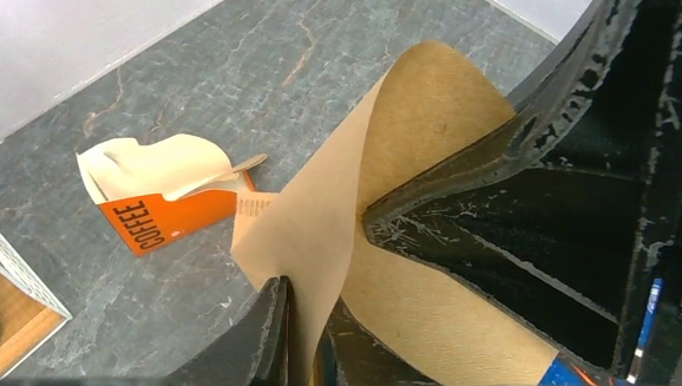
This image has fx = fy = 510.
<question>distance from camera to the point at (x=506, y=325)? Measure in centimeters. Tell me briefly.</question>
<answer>The point at (x=506, y=325) sits 15.7 centimeters from the camera.</answer>
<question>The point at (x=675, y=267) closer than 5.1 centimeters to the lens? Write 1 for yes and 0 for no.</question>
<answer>0</answer>
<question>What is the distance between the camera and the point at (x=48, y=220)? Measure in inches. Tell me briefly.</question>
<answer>From the viewpoint of this photo, the point at (x=48, y=220) is 20.3 inches away.</answer>
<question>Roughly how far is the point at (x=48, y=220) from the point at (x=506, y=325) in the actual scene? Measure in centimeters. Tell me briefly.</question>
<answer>The point at (x=48, y=220) and the point at (x=506, y=325) sit about 50.8 centimeters from each other.</answer>
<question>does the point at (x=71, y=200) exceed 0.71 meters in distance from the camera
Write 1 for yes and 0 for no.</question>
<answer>0</answer>
